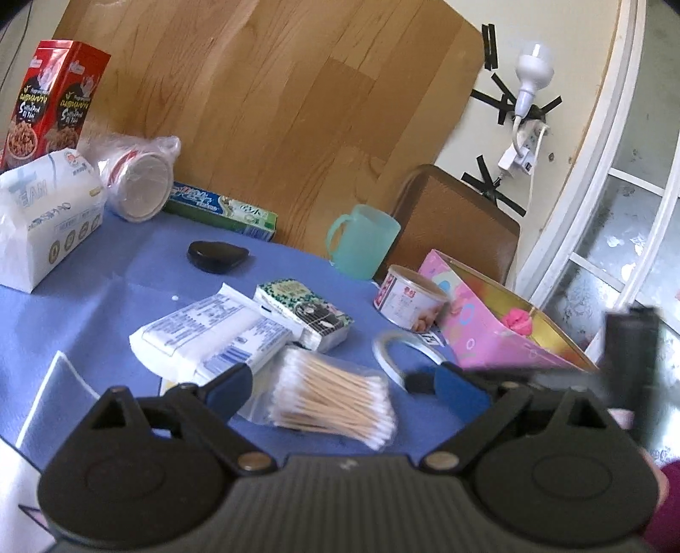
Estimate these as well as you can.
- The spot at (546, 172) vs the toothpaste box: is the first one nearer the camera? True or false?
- false
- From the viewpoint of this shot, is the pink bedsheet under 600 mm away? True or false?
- I don't see a pink bedsheet.
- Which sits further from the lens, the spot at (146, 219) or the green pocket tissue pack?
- the spot at (146, 219)
